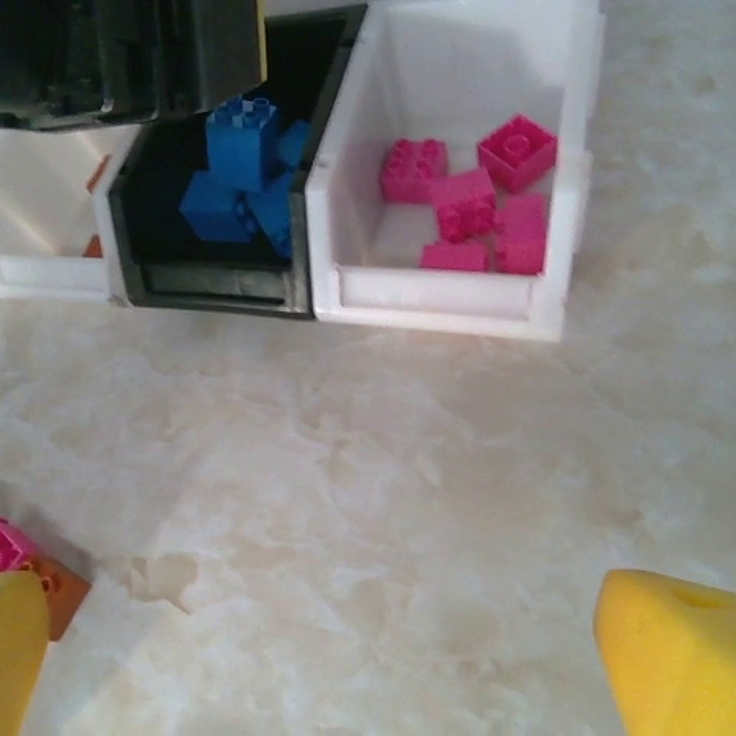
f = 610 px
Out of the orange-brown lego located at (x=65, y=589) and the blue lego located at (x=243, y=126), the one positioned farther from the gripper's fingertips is the blue lego.
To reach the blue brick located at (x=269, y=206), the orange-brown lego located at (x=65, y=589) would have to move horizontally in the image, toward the right.
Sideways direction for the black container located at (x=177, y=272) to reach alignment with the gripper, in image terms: right.
